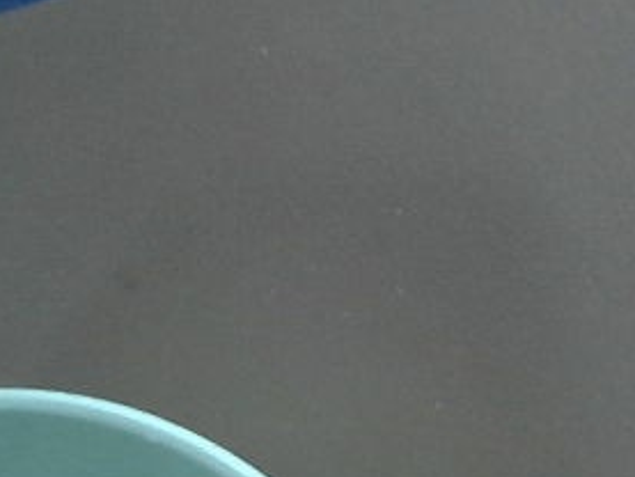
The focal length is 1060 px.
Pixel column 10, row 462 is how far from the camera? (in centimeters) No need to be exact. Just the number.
18
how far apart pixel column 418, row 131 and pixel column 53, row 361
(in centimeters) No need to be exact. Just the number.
9
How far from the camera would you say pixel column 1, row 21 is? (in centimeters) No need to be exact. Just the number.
22
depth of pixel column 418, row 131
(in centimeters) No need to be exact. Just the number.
21
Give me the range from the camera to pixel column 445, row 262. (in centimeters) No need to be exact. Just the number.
21
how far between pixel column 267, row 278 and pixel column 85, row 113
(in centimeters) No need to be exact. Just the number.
5
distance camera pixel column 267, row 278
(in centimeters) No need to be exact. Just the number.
21
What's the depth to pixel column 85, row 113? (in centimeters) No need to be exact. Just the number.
22
